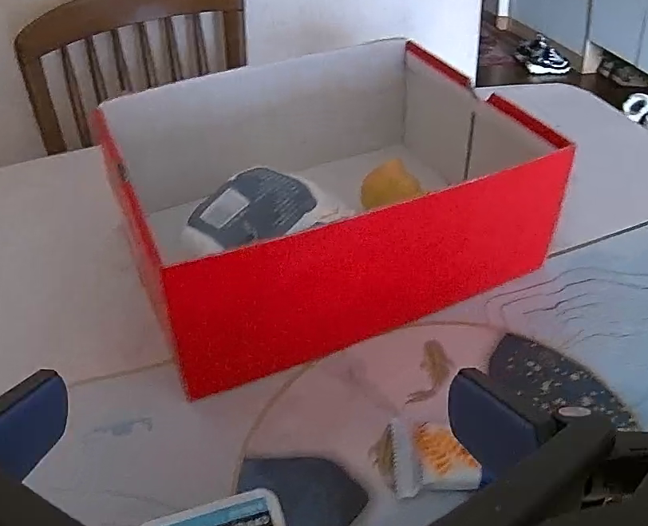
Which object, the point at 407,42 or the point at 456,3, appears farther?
the point at 456,3

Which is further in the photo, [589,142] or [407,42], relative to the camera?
[589,142]

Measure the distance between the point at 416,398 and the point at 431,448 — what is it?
0.049 m

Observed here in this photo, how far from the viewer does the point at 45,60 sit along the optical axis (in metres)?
0.974

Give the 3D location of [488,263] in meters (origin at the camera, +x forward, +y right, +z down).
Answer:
(0.400, 0.113, 0.001)

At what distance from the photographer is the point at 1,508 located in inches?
2.49

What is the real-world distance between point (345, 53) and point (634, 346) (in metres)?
0.329

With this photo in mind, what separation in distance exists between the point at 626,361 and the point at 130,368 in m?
0.331

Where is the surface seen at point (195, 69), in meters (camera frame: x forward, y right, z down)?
(1.159, -0.260, -0.398)

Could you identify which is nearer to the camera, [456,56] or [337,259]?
[337,259]

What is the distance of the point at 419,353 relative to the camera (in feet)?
1.248

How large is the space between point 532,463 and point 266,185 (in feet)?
1.207

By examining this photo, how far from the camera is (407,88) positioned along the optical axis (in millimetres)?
529

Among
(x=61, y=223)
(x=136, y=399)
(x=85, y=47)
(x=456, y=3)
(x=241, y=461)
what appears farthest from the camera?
(x=456, y=3)

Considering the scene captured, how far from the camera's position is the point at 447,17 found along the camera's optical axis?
4.377 feet

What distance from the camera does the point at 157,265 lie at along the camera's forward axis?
0.910 feet

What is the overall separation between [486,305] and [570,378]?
0.272 ft

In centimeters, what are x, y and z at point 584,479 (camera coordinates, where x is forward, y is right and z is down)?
(8.3, 4.1, 3.4)

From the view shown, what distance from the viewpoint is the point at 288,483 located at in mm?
309

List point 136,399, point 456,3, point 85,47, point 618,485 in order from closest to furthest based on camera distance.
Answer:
point 618,485, point 136,399, point 85,47, point 456,3

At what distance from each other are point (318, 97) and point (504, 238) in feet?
0.691

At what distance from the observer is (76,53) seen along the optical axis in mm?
1022

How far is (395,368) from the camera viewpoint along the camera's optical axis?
37.1 cm
